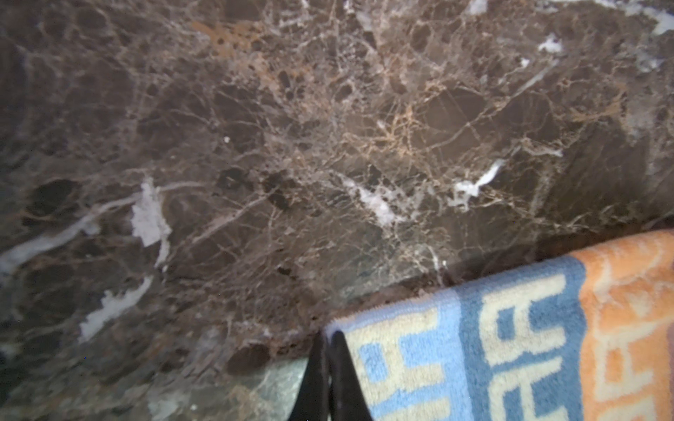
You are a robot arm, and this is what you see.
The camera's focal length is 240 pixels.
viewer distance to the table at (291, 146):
9.1 cm.
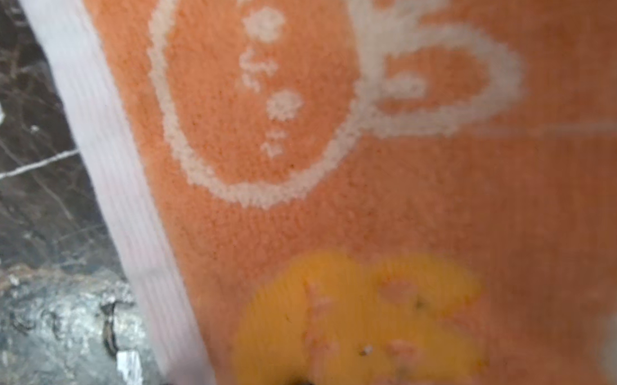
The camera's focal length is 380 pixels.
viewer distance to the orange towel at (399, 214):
8.7 cm.
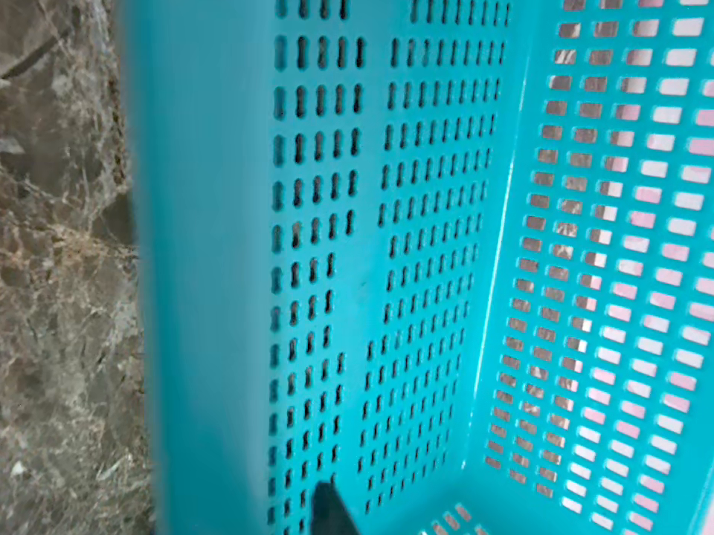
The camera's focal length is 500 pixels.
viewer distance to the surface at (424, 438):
25.4 cm.
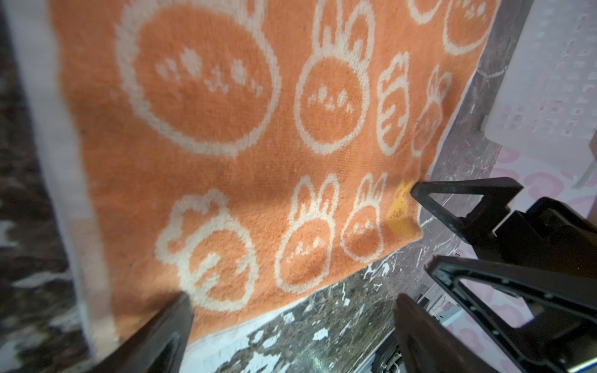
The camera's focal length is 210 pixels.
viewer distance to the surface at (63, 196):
6.0 cm.
